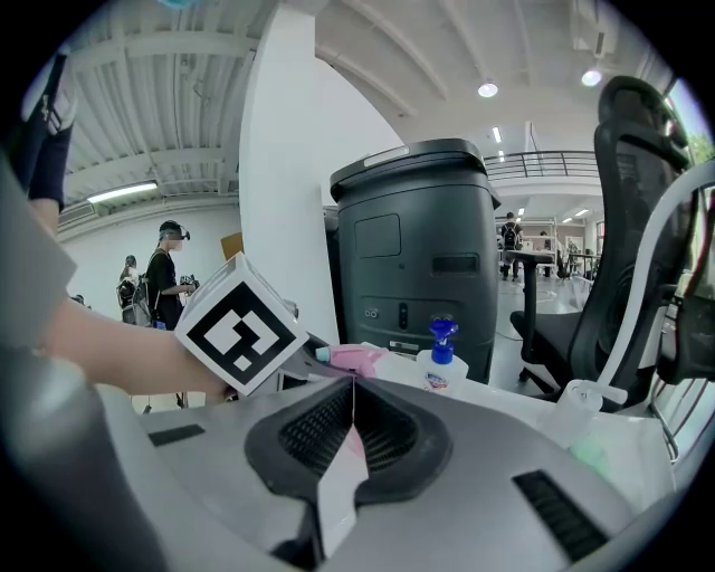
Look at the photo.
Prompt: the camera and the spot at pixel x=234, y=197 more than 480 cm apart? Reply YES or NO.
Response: NO

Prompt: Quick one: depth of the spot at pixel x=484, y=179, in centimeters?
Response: 35.2 cm

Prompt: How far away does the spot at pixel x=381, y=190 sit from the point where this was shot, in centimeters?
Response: 45.3 cm

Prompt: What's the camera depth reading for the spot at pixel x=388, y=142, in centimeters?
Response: 190.9 cm

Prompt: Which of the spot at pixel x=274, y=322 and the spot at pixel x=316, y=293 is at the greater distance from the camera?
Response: The spot at pixel x=316, y=293

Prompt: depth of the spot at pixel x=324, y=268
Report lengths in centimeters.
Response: 55.8 cm

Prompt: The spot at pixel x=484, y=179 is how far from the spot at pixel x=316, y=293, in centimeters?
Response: 60.9 cm

